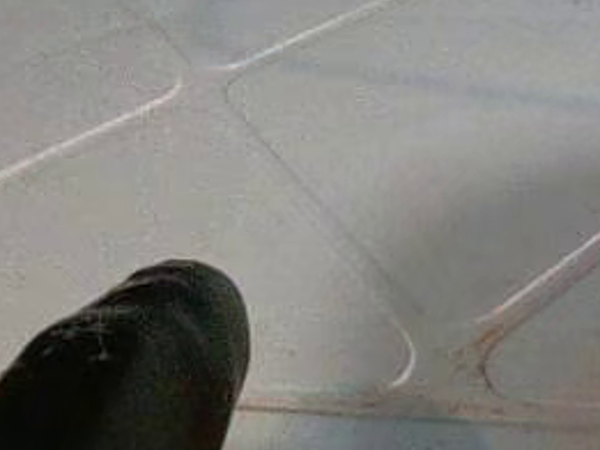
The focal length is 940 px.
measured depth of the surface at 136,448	77 millimetres
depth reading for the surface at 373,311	172 millimetres
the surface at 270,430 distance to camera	154 millimetres
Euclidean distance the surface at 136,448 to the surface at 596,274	115 millimetres
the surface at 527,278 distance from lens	172 millimetres
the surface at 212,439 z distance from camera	97 millimetres
